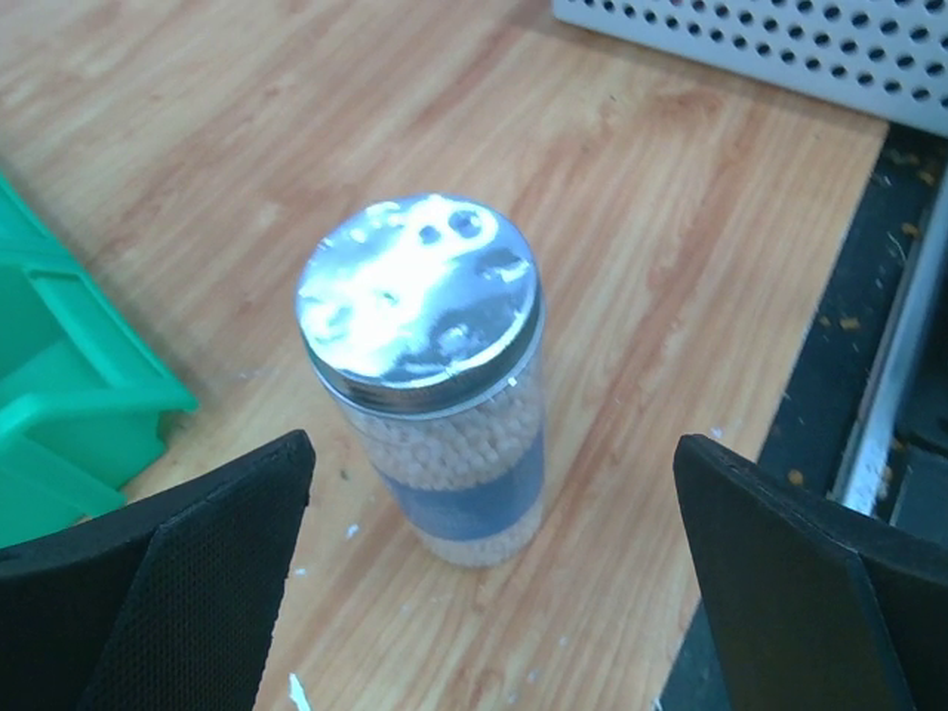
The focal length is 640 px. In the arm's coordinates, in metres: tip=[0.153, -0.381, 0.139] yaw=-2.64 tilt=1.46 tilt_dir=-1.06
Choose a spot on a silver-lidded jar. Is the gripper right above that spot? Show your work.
Silver-lidded jar: pixel (419, 296)
Where the gripper would land: (523, 584)
Gap right in the picture ≈ -0.014 m
Gap up in the picture ≈ 0.026 m
Picture right, in the arm's axes = (cos(yaw), sin(yaw)) = (cos(-2.64), sin(-2.64)) = (-0.877, -0.481)
Picture up, in the arm's axes = (-sin(yaw), cos(yaw)) = (0.481, -0.877)
Move = gap right × picture right + gap up × picture up = -0.014 × (-0.877, -0.481) + 0.026 × (0.481, -0.877) = (0.025, -0.016) m
Goal = tip + move = (0.153, -0.381) + (0.025, -0.016) = (0.178, -0.397) m
Distance to move = √(0.025² + (-0.016)²) = 0.030 m
Lined up (within 0.02 m)? 0.030 ≥ 0.02, so no
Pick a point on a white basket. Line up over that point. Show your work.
White basket: pixel (908, 59)
Where the gripper would land: (523, 584)
Gap right in the picture ≈ 0.214 m
Gap up in the picture ≈ 0.262 m
Picture right, in the arm's axes = (cos(yaw), sin(yaw)) = (cos(-2.64), sin(-2.64)) = (-0.877, -0.481)
Picture up, in the arm's axes = (-sin(yaw), cos(yaw)) = (0.481, -0.877)
Move = gap right × picture right + gap up × picture up = 0.214 × (-0.877, -0.481) + 0.262 × (0.481, -0.877) = (-0.062, -0.333) m
Goal = tip + move = (0.153, -0.381) + (-0.062, -0.333) = (0.091, -0.714) m
Distance to move = √((-0.062)² + (-0.333)²) = 0.339 m
Lined up before the move (within 0.02 m)? 0.339 ≥ 0.02, so no
